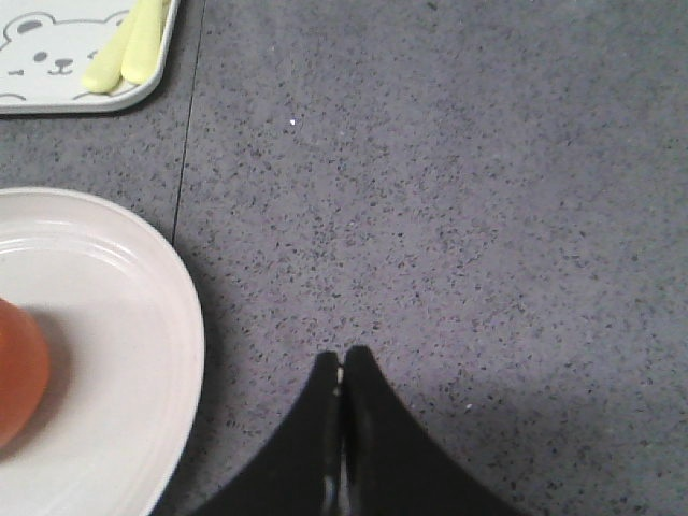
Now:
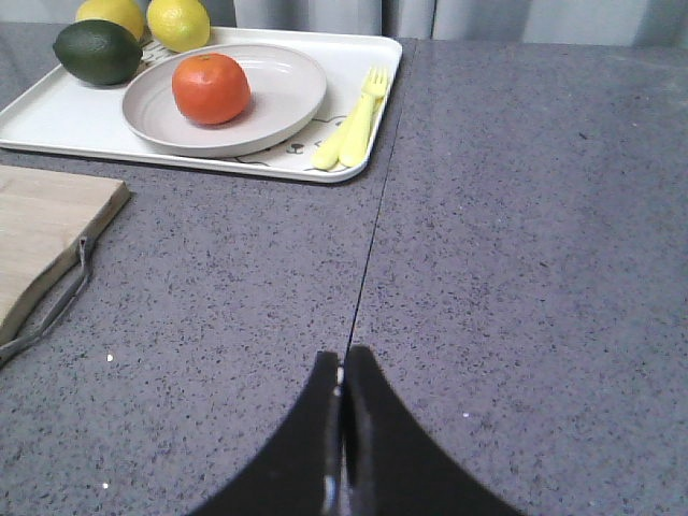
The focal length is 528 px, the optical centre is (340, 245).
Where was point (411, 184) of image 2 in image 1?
[226, 98]
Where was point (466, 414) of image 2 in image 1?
hidden
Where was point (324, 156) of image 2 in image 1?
[99, 74]
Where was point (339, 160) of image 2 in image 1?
[122, 77]
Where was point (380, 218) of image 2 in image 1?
[188, 153]
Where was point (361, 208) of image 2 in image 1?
[161, 141]
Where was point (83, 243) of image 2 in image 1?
out of view
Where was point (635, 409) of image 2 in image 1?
[517, 357]
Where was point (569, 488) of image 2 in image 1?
hidden
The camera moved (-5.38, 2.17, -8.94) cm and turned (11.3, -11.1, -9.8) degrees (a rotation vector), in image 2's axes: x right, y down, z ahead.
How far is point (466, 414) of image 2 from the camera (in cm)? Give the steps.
In image 1: hidden, so can't triangulate
Estimated depth ~ 29.9 cm
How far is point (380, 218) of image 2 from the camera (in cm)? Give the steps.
In image 1: (188, 153)
Lens distortion: small
Without the rotation = (188, 153) rotated by (-11.3, 11.1, 9.8) degrees = (304, 244)
Disparity in x = 304 - 380 = -76 px
Pixels from centre = 304 - 340 = -36 px
Depth = (focal length * move right - pixels from centre * move ahead) / disparity = (528 * (-5.38) - (-36) * (-8.94)) / (-76) = (-2840.64 - 321.84) / (-76) = -3162.48 / (-76) = 41.6 cm
